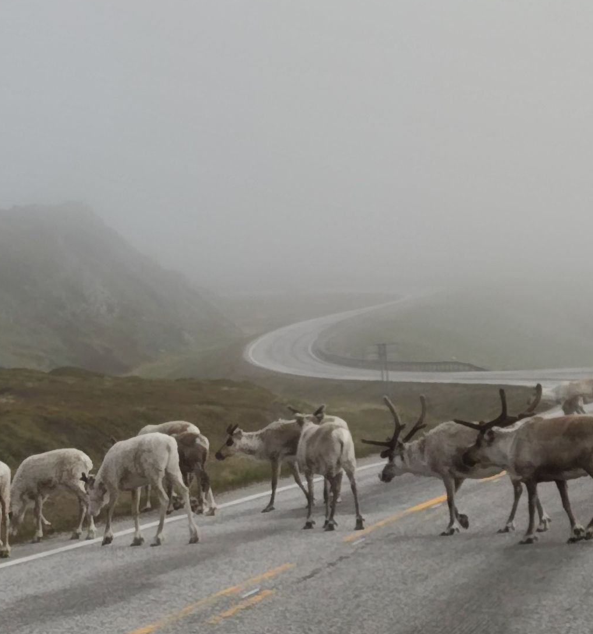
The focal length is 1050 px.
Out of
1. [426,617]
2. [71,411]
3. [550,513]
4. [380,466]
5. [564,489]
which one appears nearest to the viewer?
[426,617]

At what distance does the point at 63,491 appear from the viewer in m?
21.6

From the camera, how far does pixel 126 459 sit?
18.9m

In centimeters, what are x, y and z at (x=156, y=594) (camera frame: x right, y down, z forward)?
(-171, 341, 1360)

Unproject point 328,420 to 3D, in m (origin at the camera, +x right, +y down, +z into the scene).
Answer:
(0.61, 1.91, 19.96)

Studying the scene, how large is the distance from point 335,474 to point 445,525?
2138 millimetres

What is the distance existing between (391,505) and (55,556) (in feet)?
21.7

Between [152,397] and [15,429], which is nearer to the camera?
[15,429]

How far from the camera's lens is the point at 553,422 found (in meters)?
15.8

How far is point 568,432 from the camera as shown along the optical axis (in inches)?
609

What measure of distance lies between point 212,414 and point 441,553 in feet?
105

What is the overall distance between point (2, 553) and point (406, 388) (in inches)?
2184

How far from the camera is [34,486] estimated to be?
68.4 feet

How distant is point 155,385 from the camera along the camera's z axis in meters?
62.1

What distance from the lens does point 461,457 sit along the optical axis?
1778cm

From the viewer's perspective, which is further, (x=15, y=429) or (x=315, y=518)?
(x=15, y=429)

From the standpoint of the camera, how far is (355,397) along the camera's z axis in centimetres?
7230

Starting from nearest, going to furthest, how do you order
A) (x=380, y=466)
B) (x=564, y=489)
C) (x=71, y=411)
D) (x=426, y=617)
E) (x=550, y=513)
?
(x=426, y=617)
(x=564, y=489)
(x=550, y=513)
(x=380, y=466)
(x=71, y=411)

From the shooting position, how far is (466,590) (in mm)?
12963

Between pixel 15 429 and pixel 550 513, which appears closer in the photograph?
pixel 550 513

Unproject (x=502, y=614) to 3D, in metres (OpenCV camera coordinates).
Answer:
(2.23, 3.19, 11.68)

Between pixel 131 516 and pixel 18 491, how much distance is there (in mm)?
2790

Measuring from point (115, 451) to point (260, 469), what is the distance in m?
12.5
